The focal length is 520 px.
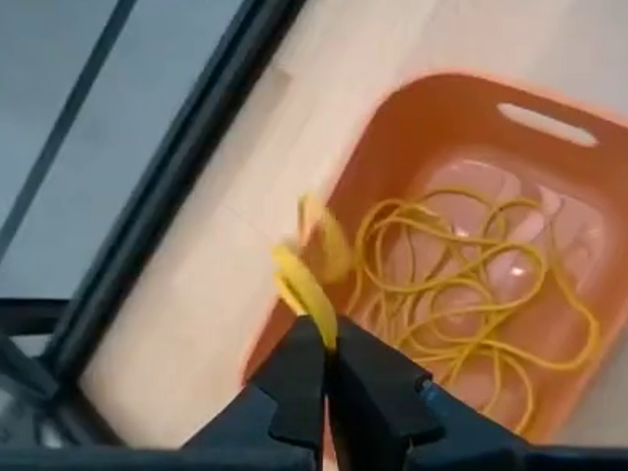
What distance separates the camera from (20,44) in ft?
5.487

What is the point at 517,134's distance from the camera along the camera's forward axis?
0.656 ft

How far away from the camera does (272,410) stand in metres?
0.065

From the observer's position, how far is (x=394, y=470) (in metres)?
0.063

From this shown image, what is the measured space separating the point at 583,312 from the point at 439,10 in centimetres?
14.3

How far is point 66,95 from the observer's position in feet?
5.119

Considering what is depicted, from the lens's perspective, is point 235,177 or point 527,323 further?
point 235,177

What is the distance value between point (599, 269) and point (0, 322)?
32.3 cm

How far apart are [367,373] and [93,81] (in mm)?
1654

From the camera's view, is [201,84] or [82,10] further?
[82,10]

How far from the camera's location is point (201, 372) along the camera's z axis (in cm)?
27.1

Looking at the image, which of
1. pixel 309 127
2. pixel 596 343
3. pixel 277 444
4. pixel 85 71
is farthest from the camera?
pixel 85 71

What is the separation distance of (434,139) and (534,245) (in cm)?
5.8

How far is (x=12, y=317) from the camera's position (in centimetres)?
31.6

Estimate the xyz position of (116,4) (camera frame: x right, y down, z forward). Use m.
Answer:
(-0.581, -0.678, 1.510)

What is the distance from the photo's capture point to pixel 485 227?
0.219m

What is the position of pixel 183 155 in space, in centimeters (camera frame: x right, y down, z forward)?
(-6.8, -4.2, 26.9)
